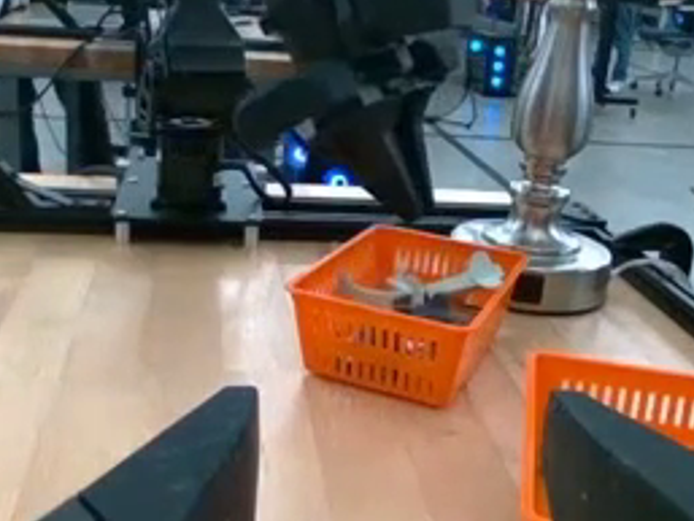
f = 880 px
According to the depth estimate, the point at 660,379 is 0.438 metres from the camera.
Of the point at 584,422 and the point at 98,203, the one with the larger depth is the point at 98,203.
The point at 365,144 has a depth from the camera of 0.506 metres.
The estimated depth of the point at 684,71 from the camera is 4.657 metres.
